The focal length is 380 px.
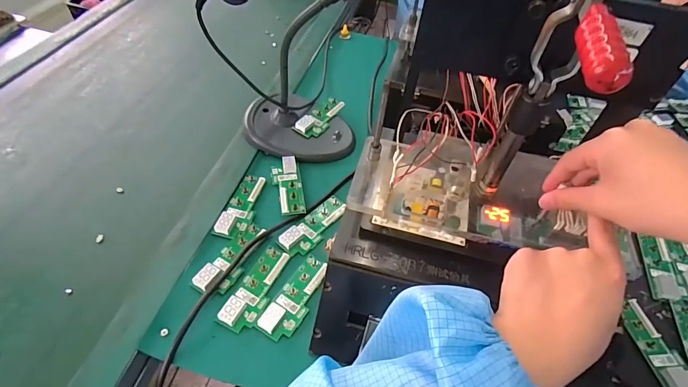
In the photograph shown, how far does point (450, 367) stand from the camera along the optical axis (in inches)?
8.57

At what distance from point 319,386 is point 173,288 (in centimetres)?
21.8

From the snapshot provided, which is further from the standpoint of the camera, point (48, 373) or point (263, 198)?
point (263, 198)

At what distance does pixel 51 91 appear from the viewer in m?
0.620

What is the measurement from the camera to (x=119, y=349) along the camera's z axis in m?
0.358

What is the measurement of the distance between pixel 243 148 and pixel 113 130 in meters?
0.205

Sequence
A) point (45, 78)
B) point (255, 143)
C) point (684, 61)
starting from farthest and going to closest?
1. point (45, 78)
2. point (255, 143)
3. point (684, 61)

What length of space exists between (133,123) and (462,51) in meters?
0.493

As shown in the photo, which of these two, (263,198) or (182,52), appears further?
(182,52)

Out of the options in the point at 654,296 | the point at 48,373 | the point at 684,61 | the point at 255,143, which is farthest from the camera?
the point at 255,143

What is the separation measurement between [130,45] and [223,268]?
54.1 cm

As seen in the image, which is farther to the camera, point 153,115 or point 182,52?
point 182,52

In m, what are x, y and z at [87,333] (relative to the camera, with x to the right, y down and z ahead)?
(-0.250, 0.137, 0.374)

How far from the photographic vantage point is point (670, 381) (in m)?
0.353

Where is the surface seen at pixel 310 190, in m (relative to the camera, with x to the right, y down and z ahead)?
(-0.044, -0.004, 0.506)

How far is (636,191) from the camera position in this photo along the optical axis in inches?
9.96

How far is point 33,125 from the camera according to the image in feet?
1.877

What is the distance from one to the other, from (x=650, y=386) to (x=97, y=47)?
0.937 m

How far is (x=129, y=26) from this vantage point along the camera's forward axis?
77.2 centimetres

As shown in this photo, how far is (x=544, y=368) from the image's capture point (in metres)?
0.237

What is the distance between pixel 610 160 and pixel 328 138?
1.196ft

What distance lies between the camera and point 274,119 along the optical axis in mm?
566

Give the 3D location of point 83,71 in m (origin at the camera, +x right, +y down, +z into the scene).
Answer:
(-0.446, -0.209, 0.657)
